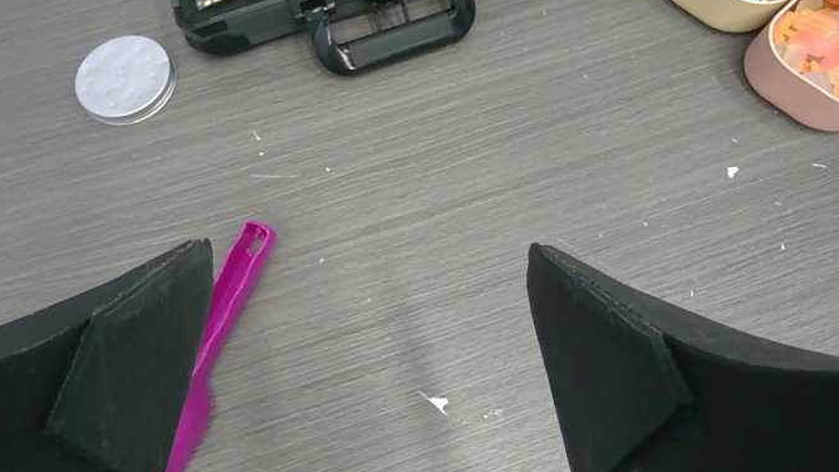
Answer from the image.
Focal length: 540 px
the magenta scoop L/R of the jaws	left
the beige tray seen at (735, 15) ahead of fingertips along the approach axis (cm)	30.0
gripper advance to level with the magenta scoop (cm)	13.8
TCP lateral offset to the beige tray seen at (735, 15) (cm; use signs: + is right)	+28.8
